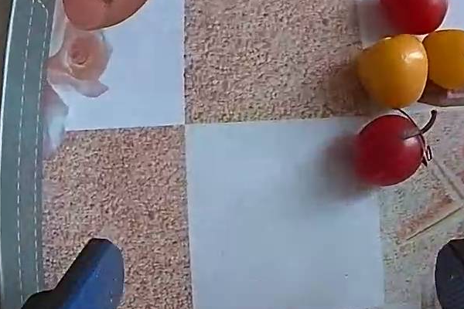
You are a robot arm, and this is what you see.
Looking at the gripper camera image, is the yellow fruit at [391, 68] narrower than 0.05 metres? yep
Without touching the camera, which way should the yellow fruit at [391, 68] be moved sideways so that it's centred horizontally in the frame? left
